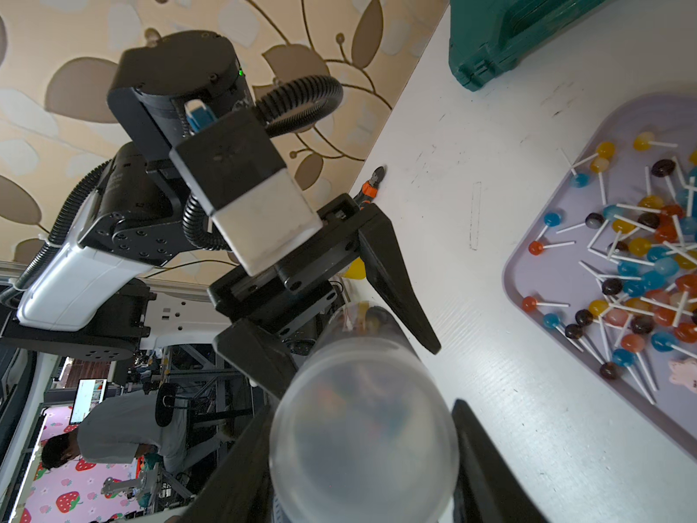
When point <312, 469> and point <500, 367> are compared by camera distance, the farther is point <500, 367>.
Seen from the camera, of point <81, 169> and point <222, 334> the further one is point <81, 169>.
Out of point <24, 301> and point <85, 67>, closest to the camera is point <24, 301>.
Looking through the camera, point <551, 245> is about thirty centimetres away.
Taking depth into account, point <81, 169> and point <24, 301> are forty centimetres apart.
